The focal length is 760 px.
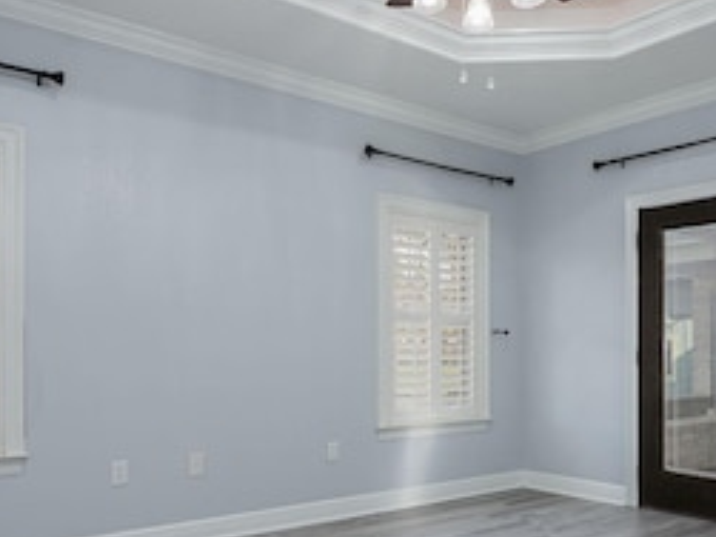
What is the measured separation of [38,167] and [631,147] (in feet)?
12.2

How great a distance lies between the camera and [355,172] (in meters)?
5.10

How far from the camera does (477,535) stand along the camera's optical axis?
13.8ft

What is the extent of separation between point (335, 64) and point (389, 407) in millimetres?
2181

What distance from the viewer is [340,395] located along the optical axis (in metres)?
4.85

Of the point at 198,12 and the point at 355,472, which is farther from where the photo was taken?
the point at 355,472

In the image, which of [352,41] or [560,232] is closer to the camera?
[352,41]

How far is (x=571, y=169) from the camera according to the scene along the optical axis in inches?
224

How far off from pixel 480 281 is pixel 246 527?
8.17 feet

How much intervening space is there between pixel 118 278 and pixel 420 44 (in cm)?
208

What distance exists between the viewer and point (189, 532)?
417cm

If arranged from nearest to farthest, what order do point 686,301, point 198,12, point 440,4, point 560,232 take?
point 440,4 → point 198,12 → point 686,301 → point 560,232

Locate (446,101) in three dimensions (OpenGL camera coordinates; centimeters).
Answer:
(63, 110, -527)

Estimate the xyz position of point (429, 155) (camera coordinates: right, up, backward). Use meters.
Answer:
(0.54, 0.78, -5.53)

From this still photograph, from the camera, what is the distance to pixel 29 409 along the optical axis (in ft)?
12.5

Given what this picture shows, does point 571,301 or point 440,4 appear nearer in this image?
point 440,4

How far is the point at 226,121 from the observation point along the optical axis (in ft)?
15.2

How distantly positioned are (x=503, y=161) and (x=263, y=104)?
2.07 metres

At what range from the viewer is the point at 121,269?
13.6ft

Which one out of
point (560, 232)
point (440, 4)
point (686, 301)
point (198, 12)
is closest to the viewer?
point (440, 4)

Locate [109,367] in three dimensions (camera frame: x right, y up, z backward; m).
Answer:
(-1.26, -0.53, -4.07)

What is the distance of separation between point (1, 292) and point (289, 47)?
1991mm

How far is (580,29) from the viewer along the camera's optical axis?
451 cm
